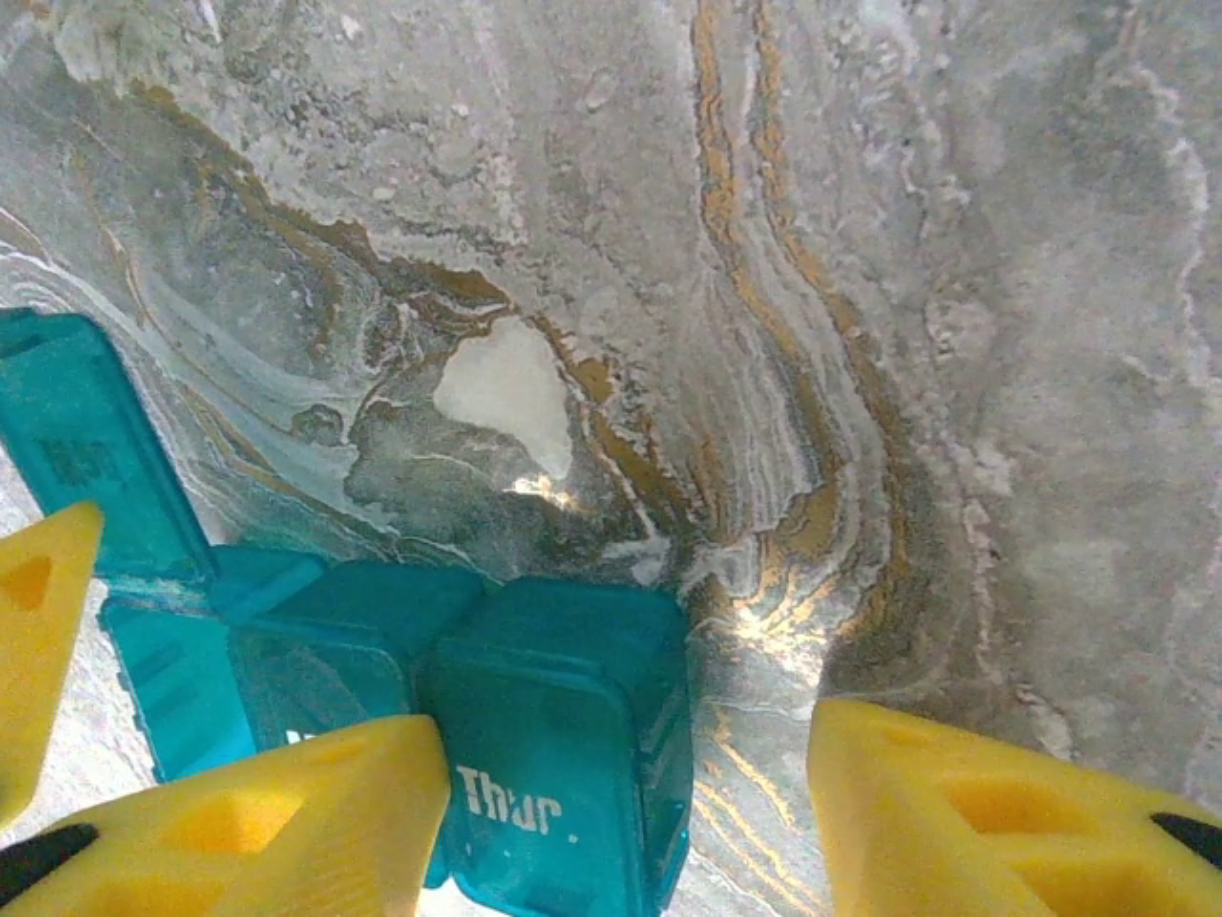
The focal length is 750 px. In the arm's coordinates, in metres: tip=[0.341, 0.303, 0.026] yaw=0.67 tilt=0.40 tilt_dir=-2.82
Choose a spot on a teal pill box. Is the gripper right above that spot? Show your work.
Teal pill box: pixel (556, 755)
Spot straight below the gripper: (622, 741)
Error right in the image ≈ -0.005 m
Error up in the image ≈ 0.004 m
Image right, in the arm's axes = (cos(yaw), sin(yaw)) = (cos(0.67), sin(0.67)) = (0.784, 0.621)
Image up, in the arm's axes = (-sin(yaw), cos(yaw)) = (-0.621, 0.784)
Move = error right × image right + error up × image up = -0.005 × (0.784, 0.621) + 0.004 × (-0.621, 0.784) = (-0.006, 0.000) m
Goal = tip + move = (0.341, 0.303) + (-0.006, 0.000) = (0.335, 0.303) m
Length of the move = √((-0.006)² + 0.000²) = 0.006 m
Lined up (within 0.02 m)? 0.006 < 0.02, so yes
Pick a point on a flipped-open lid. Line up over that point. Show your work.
Flipped-open lid: pixel (77, 449)
Spot straight below the gripper: (622, 741)
Error right in the image ≈ -0.075 m
Error up in the image ≈ 0.035 m
Image right, in the arm's axes = (cos(yaw), sin(yaw)) = (cos(0.67), sin(0.67)) = (0.784, 0.621)
Image up, in the arm's axes = (-sin(yaw), cos(yaw)) = (-0.621, 0.784)
Move = error right × image right + error up × image up = -0.075 × (0.784, 0.621) + 0.035 × (-0.621, 0.784) = (-0.081, -0.019) m
Goal = tip + move = (0.341, 0.303) + (-0.081, -0.019) = (0.260, 0.284) m
Length of the move = √((-0.081)² + (-0.019)²) = 0.083 m
Lined up already (within 0.02 m)? 0.083 ≥ 0.02, so no
